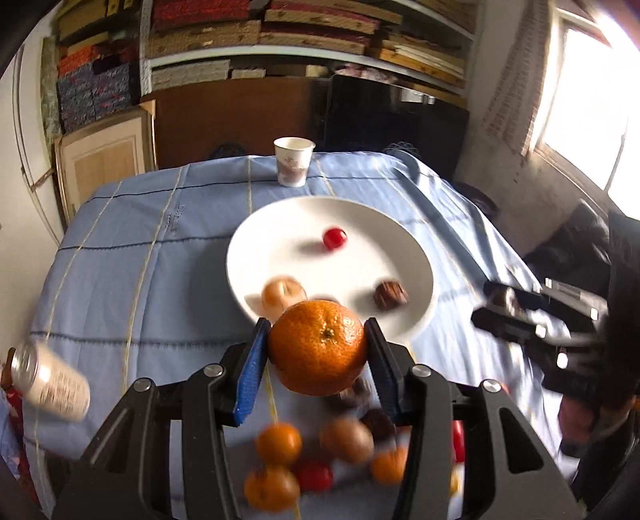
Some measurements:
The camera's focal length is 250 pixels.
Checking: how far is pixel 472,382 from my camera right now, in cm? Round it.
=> 22 centimetres
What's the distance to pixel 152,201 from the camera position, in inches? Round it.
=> 15 inches
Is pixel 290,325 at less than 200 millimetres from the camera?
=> Yep
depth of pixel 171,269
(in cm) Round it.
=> 28 centimetres
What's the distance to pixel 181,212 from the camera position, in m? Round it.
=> 0.36 metres
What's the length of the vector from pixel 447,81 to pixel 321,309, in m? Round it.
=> 1.66 metres
